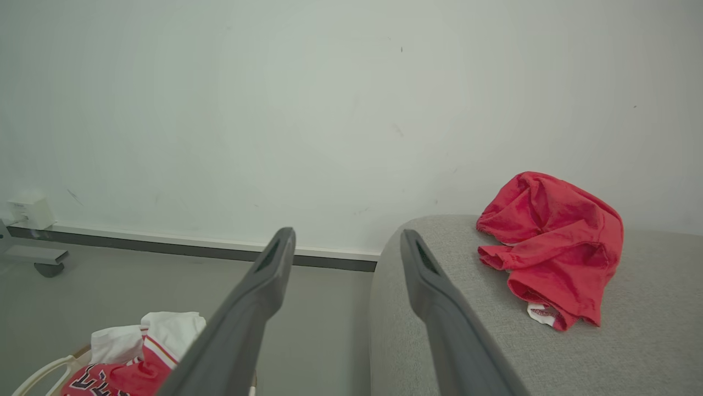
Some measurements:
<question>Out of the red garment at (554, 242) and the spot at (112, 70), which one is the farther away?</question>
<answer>The spot at (112, 70).</answer>
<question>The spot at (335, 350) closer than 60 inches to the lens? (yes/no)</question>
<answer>Yes.</answer>
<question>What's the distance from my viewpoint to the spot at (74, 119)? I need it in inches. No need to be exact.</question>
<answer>Approx. 25 inches.</answer>
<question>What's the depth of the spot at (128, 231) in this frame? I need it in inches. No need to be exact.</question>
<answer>Approx. 31 inches.</answer>
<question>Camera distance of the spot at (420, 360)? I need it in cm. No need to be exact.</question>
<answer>Approx. 27 centimeters.</answer>
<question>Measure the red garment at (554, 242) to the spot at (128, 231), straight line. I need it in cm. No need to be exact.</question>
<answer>Approx. 103 centimeters.</answer>
